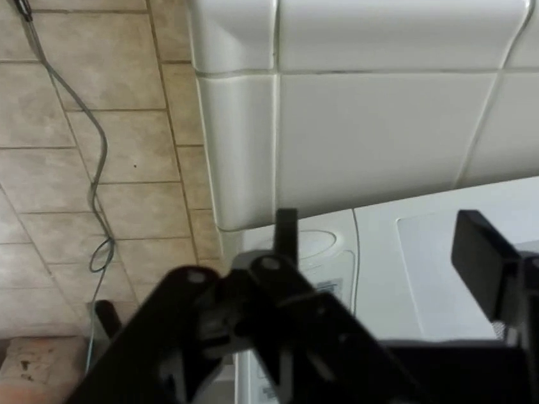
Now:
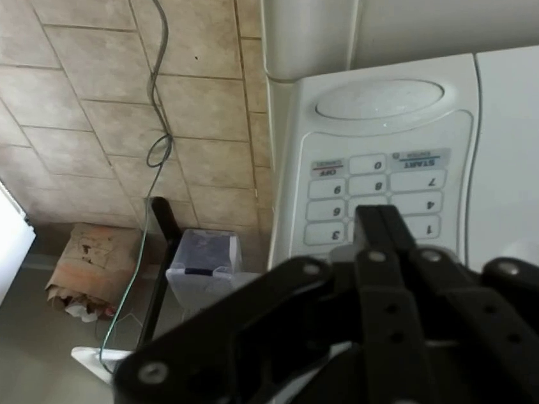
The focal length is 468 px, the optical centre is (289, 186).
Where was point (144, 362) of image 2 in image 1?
on the gripper
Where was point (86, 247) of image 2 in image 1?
[25, 363]
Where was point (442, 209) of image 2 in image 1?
hidden
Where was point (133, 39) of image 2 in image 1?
[72, 154]
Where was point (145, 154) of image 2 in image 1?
[88, 260]
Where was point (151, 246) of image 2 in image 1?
[97, 351]
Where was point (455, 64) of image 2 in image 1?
[341, 217]
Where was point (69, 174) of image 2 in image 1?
[5, 288]
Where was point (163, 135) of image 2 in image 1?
[105, 240]
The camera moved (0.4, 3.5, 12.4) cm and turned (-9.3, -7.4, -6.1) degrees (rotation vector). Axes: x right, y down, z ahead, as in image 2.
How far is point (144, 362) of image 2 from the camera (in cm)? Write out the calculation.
In image 1: it moves with the camera, so can't triangulate
Depth by eye ≈ 8.8 cm
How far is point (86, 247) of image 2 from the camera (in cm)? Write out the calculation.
In image 1: (25, 363)
Lens distortion: small
With the camera's turn undone = (25, 363) rotated by (9.3, 7.4, 6.1) degrees = (97, 250)
Shift in x = 97 - 86 = 11 px
Pixels from centre = 97 - 289 = -192 px
Depth = (focal length × move right - pixels from centre × move ahead) / shift = (468 × 0.4 - (-192) × 12.4) / 11 = (187.2 - (-2380.8)) / 11 = 2568 / 11 = 233.5 cm
